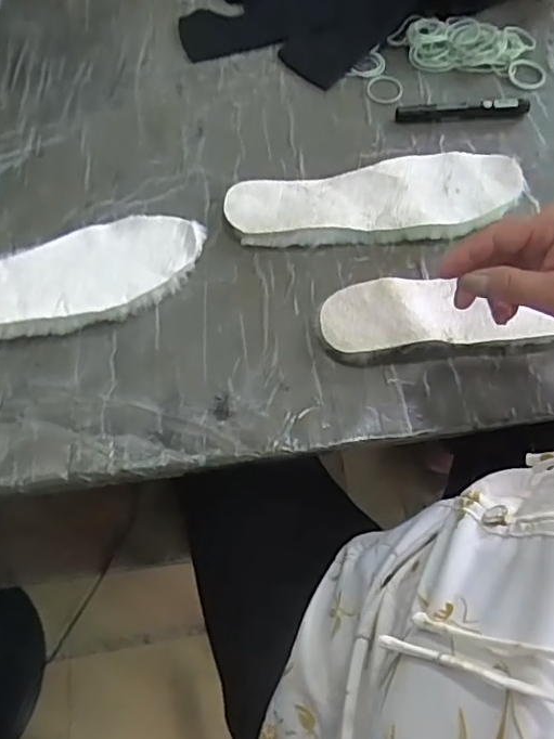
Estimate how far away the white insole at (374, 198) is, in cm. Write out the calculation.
Endpoints: (223, 214), (525, 189)
True size ≈ 29.3 cm
Size in the image = sqrt((525 - 223)^2 + (214 - 189)^2) = 303 px
Focal length ≈ 620 px
Depth = focal length * true size / size in the image = 620 * 29.3 / 303 = 60.0 cm
